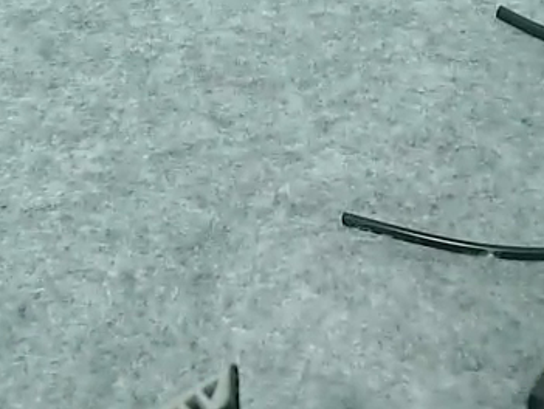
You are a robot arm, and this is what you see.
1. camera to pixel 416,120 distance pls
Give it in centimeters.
25.1 centimeters
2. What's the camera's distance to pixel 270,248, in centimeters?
22.0 centimeters
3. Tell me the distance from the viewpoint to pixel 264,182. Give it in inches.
9.3 inches
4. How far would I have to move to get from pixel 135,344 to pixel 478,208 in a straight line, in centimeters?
11.6 centimeters
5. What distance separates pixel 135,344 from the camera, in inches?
8.0 inches
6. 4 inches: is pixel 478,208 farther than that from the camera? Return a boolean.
True
